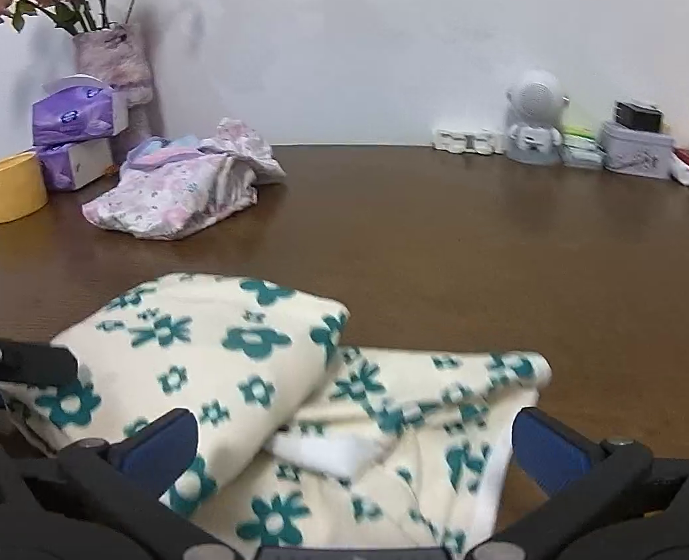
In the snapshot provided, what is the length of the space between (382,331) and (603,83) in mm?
584

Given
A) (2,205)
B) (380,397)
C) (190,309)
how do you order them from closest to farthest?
(380,397)
(190,309)
(2,205)

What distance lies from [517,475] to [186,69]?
0.81m

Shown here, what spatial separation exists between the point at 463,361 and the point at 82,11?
801 millimetres

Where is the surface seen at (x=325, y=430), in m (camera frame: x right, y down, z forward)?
(-0.009, 0.066, 0.212)

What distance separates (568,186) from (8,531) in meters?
0.62

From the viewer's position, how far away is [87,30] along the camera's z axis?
26.33 inches

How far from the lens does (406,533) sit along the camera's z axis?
6.53 inches

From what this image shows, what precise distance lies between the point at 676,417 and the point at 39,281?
0.52 metres

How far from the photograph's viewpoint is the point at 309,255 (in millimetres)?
420

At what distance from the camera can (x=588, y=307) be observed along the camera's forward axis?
0.33 meters

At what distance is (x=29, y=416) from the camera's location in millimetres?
202

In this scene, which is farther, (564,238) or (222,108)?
(222,108)

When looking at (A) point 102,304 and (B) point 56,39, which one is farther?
(B) point 56,39

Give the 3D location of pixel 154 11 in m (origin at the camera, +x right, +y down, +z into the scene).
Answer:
(-0.338, -0.476, 0.740)

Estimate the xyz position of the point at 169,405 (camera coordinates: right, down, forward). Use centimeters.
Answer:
(-7.4, 5.2, 19.4)

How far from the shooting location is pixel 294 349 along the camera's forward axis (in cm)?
23.0

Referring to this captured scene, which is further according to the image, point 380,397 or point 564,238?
point 564,238

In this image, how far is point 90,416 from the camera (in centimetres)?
19.1

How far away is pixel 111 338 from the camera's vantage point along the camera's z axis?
0.749ft

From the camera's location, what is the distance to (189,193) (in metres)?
0.46

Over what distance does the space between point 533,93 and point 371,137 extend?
0.879 ft

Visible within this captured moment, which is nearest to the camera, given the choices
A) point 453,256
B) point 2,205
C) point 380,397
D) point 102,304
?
point 380,397
